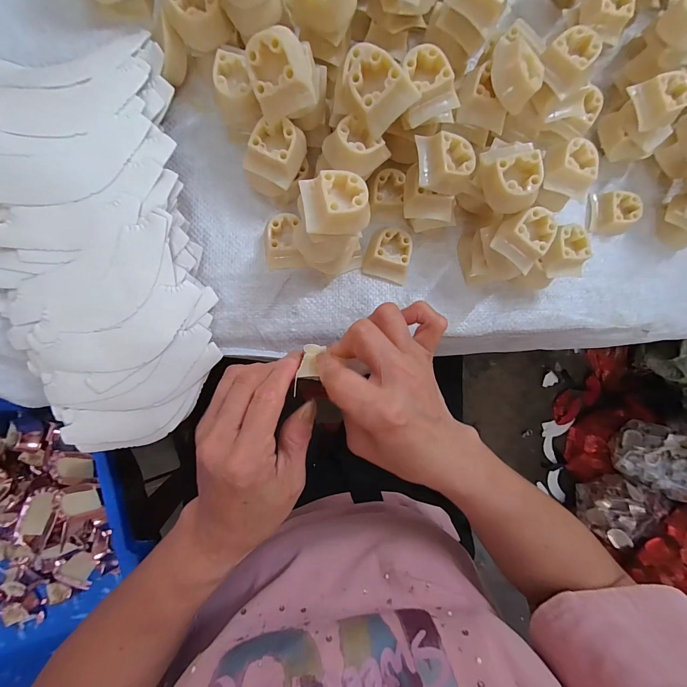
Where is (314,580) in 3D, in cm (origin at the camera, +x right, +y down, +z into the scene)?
(-2.1, 17.5, 23.9)

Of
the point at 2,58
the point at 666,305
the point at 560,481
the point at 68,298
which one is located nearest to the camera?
the point at 68,298

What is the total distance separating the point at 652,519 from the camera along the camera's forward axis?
2.894 ft

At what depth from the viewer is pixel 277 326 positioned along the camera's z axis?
0.27m

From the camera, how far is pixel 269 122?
228 mm

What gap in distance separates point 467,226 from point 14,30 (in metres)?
0.40

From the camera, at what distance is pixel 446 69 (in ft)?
0.70

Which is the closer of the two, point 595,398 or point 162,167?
point 162,167

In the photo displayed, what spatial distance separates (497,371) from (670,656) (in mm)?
942

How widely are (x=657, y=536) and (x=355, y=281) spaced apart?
1155 millimetres

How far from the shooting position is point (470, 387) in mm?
1076

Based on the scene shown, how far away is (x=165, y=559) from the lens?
0.21 meters

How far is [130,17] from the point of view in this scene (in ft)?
0.85

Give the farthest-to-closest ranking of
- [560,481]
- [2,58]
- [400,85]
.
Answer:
[560,481] > [2,58] > [400,85]

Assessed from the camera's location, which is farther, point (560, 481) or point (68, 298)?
point (560, 481)

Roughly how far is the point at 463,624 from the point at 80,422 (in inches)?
11.87

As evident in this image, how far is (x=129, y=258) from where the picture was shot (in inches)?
9.07

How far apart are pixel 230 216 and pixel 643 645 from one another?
39.5cm

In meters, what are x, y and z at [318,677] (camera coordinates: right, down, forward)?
(-0.014, 0.180, 0.174)

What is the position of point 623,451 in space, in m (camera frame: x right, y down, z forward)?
(0.813, 0.314, 0.937)

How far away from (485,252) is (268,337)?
190 mm

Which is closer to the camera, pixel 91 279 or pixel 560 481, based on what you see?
pixel 91 279

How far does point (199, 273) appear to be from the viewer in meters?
0.26
